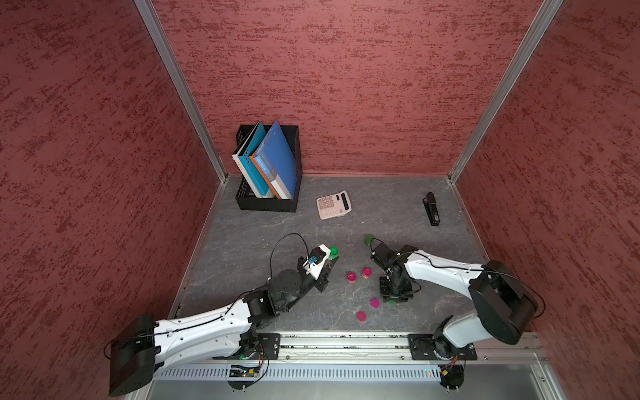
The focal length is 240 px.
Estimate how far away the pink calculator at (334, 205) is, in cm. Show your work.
Real span ≈ 15.2 cm
Opposite edges: (317, 209), (350, 201)
Span in pixels = √((350 − 317)² + (209 − 201)²) = 34 px
Distance from the camera = focal length × real span / span in pixels = 240 × 15.2 / 34 = 107.3 cm
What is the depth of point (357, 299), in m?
0.853
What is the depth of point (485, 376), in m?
0.727
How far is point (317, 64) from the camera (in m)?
0.849
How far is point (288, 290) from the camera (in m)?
0.539
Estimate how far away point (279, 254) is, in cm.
96.0
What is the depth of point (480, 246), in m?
1.035
